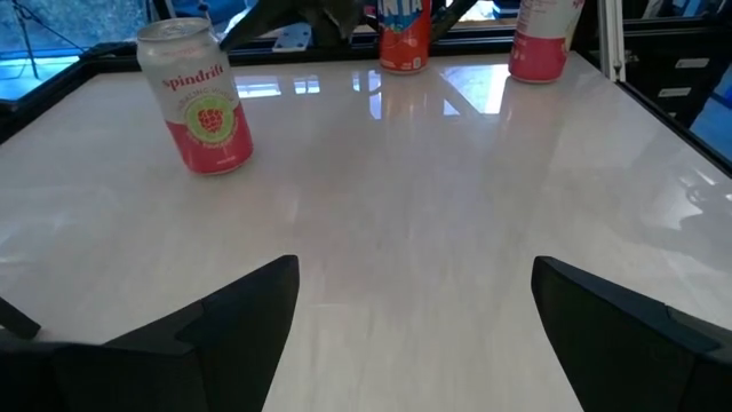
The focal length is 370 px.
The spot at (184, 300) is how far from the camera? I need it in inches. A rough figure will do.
10 in
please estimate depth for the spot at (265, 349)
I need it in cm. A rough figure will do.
9 cm
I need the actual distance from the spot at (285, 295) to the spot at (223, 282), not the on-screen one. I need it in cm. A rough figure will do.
19 cm
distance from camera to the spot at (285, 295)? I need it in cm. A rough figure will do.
10 cm
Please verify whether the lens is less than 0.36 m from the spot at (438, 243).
Yes
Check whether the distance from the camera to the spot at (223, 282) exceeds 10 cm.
Yes
